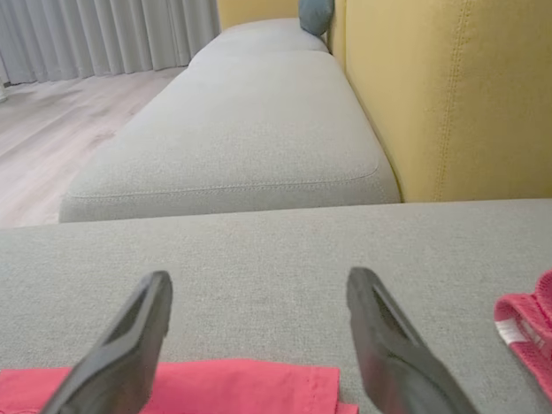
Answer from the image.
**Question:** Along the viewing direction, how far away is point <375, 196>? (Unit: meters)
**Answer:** roughly 0.675 meters

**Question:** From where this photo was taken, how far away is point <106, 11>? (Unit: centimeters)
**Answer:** roughly 358.2 centimeters

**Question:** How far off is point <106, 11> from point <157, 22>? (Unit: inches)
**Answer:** roughly 16.5 inches

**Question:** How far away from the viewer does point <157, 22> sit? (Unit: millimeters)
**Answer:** roughly 3617 millimeters

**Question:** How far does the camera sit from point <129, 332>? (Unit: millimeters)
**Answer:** roughly 84 millimeters

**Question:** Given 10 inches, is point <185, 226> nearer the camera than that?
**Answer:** no

